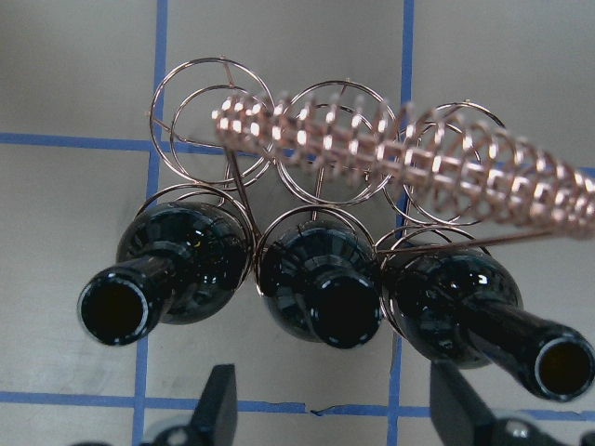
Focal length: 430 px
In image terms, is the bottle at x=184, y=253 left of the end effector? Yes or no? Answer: yes
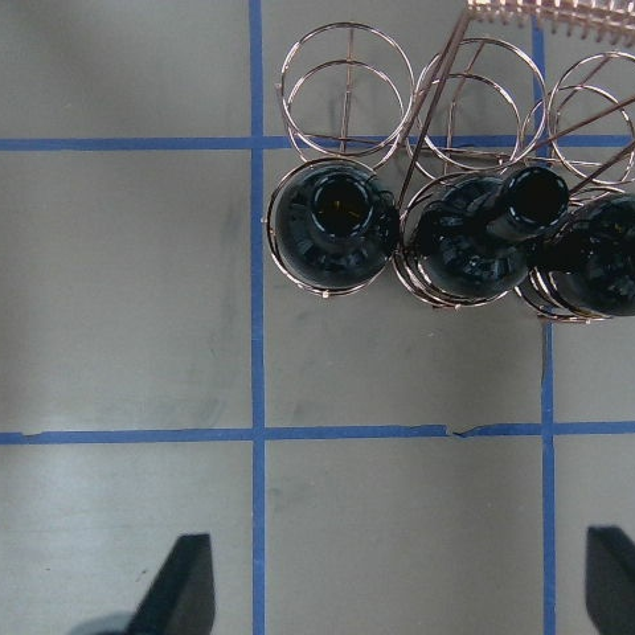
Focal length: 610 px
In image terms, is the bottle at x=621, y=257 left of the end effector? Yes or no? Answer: no
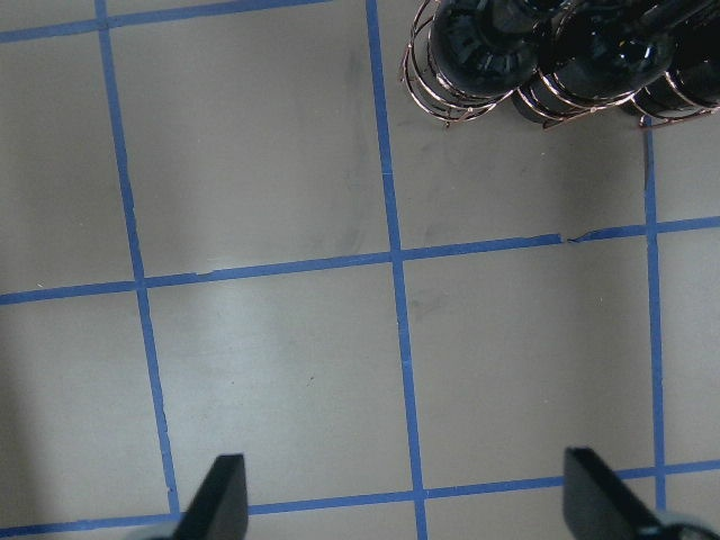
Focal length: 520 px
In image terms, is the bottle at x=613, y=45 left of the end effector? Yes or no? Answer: no
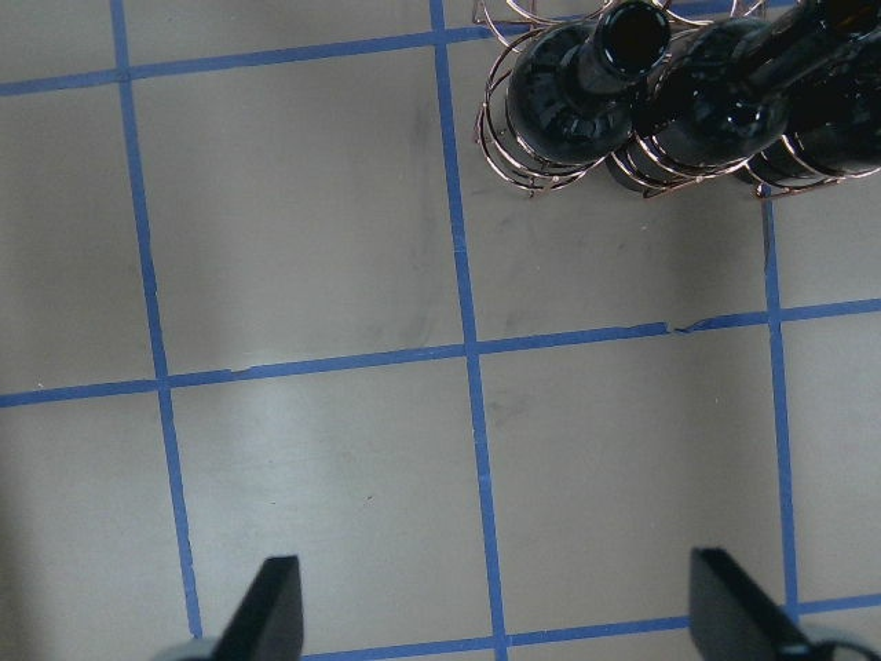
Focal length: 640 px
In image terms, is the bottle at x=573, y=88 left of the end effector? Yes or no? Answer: no
